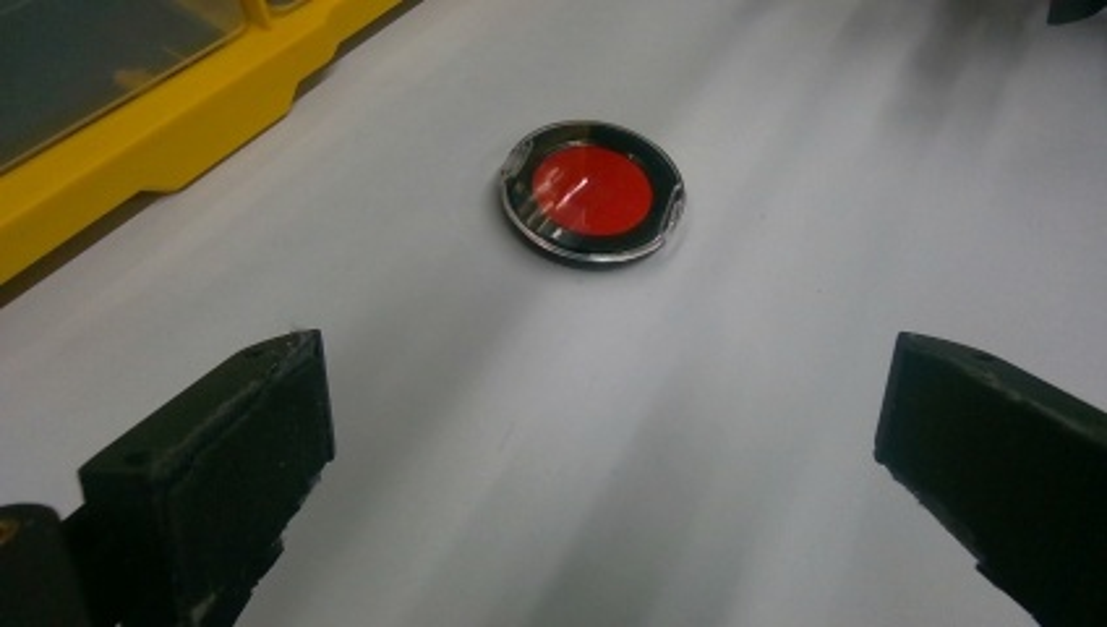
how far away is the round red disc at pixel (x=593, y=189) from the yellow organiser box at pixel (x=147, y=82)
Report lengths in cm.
The distance is about 14.3 cm.
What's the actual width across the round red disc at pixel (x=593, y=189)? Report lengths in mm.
I'd estimate 41 mm.
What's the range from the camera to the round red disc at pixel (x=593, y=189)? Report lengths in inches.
Depth: 7.6 in.
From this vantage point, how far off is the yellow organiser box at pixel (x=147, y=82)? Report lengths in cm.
Estimated at 17.3 cm.
